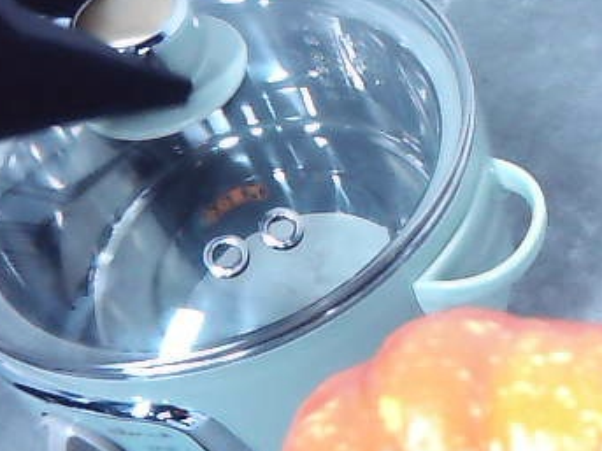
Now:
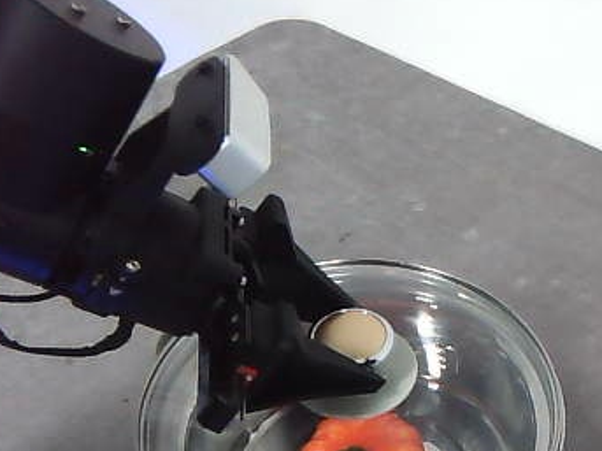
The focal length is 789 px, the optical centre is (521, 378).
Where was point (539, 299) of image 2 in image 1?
[471, 16]
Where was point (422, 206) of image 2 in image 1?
out of view
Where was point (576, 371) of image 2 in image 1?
[528, 91]
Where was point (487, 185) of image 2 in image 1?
out of view
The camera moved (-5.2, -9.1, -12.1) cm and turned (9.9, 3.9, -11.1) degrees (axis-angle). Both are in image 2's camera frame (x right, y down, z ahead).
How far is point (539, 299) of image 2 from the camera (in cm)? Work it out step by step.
Match in image 1: (471, 16)
Lens distortion: small
Corrected for the turn = (471, 16) rotated by (-9.9, -3.9, 11.1) degrees = (476, 161)
Shift in y = 161 - 299 = -138 px
Pixels from centre = 161 - 378 = -217 px
Depth = (focal length * move down - pixels from centre * move ahead) / shift = (789 * (-9.1) - (-217) * (-12.1)) / (-138) = (-7179.9 - 2625.7) / (-138) = -9805.6 / (-138) = 71.1 cm
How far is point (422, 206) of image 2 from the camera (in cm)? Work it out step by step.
Match in image 1: out of view, so can't triangulate
Depth ~ 79.1 cm
